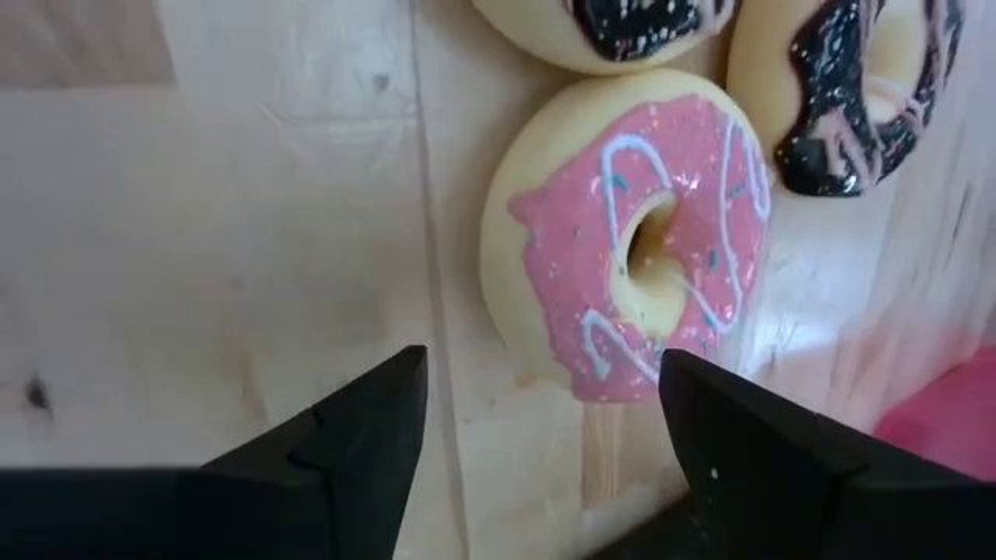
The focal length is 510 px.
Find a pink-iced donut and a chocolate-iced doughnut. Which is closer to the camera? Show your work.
Pink-iced donut: at (627, 210), depth ≈ 10.5 cm
Chocolate-iced doughnut: at (834, 83), depth ≈ 12.9 cm
Comparison: 10.5 < 12.9
Answer: pink-iced donut
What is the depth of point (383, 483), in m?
0.08
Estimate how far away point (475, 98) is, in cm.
11.2
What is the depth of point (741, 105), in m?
0.14
